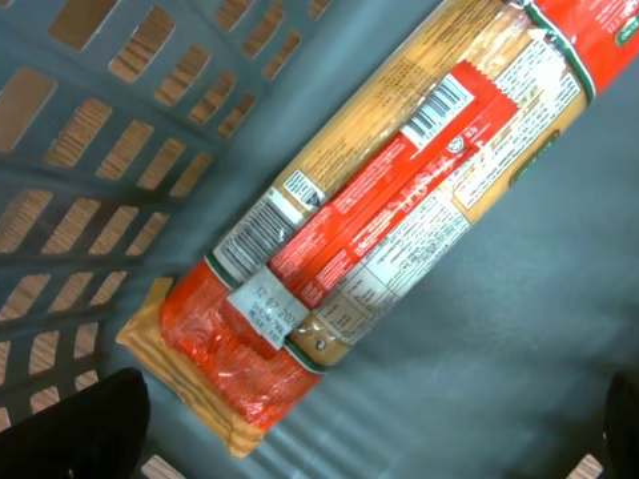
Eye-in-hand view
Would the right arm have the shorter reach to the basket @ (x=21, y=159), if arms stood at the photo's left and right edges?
no
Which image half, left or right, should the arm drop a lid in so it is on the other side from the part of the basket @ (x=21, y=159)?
right
